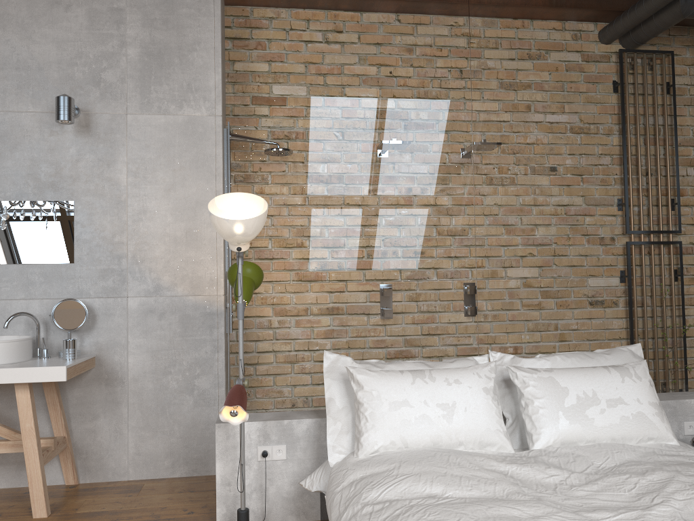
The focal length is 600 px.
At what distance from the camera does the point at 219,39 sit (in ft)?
10.5

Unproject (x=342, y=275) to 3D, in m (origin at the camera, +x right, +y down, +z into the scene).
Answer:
(-0.02, 0.08, 3.23)

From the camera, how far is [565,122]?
3447 millimetres

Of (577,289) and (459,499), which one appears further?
(577,289)

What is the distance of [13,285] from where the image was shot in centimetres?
358

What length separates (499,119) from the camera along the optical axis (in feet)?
11.1

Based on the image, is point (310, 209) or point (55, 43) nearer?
point (310, 209)

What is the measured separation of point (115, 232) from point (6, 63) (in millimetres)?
1203

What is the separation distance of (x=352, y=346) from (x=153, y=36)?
2297 mm

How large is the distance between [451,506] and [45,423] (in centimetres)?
266

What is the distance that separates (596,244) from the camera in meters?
3.44

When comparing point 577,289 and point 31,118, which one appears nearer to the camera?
point 577,289

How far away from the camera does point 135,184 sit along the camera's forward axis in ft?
12.2

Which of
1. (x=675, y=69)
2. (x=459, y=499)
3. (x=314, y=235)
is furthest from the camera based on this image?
(x=675, y=69)

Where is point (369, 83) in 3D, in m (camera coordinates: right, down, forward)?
(0.12, -0.97, 3.29)

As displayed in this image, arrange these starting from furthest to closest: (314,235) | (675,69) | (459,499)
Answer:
1. (675,69)
2. (314,235)
3. (459,499)

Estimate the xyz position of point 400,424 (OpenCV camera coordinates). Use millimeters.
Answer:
(230, 707, 2595)

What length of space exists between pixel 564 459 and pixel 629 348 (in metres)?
0.98

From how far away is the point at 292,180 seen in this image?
3.21 meters

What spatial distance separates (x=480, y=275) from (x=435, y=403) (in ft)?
3.09

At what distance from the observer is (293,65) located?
324 centimetres

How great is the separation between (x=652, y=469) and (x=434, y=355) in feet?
4.00

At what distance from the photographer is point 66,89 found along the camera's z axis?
367cm
